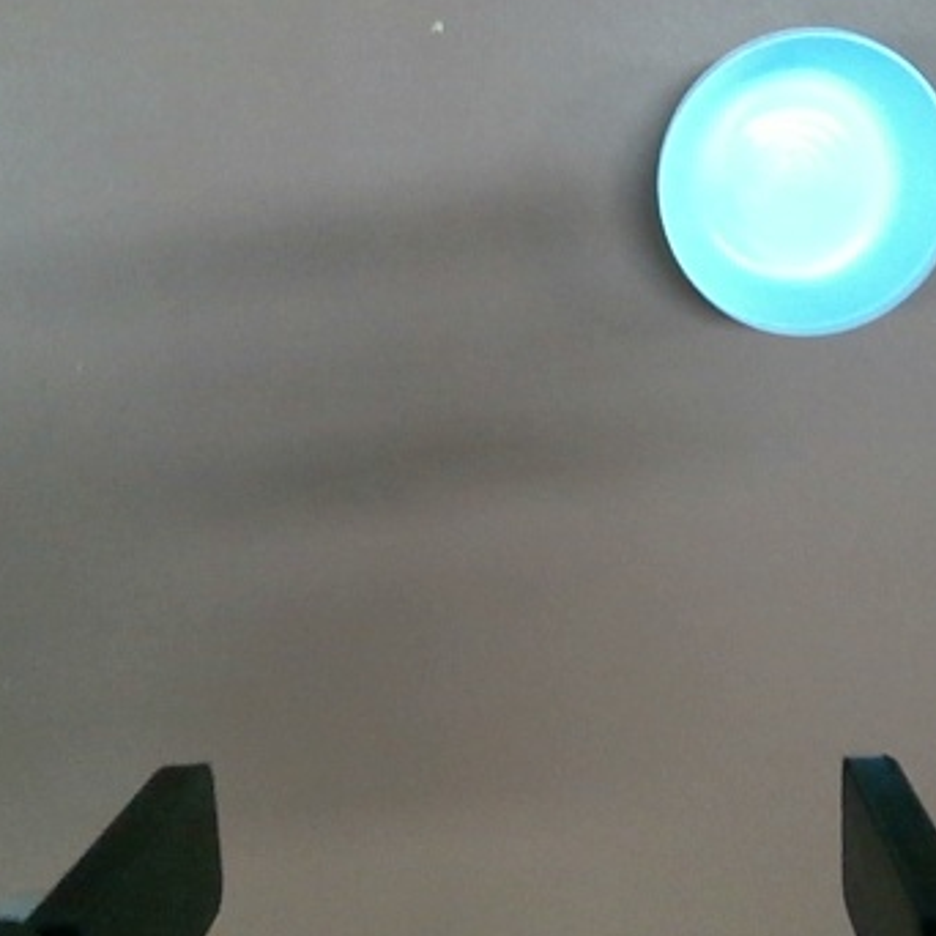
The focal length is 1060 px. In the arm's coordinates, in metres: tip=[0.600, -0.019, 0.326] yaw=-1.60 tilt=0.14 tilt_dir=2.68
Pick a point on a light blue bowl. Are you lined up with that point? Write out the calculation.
Light blue bowl: pixel (808, 154)
Where the gripper would land: (611, 351)
Offset right in the picture ≈ 0.084 m
Offset up in the picture ≈ 0.088 m
Picture right, in the arm's axes = (cos(yaw), sin(yaw)) = (cos(-1.60), sin(-1.60)) = (-0.029, -1.000)
Picture up, in the arm's axes = (-sin(yaw), cos(yaw)) = (1.000, -0.029)
Move = offset right * picture right + offset up * picture up = 0.084 * (-0.029, -1.000) + 0.088 * (1.000, -0.029) = (0.086, -0.087) m
Goal = tip + move = (0.600, -0.019) + (0.086, -0.087) = (0.686, -0.106) m
Length of the move = sqrt(0.086^2 + (-0.087)^2) = 0.122 m
Lined up (within 0.02 m)? 0.122 >= 0.02, so no
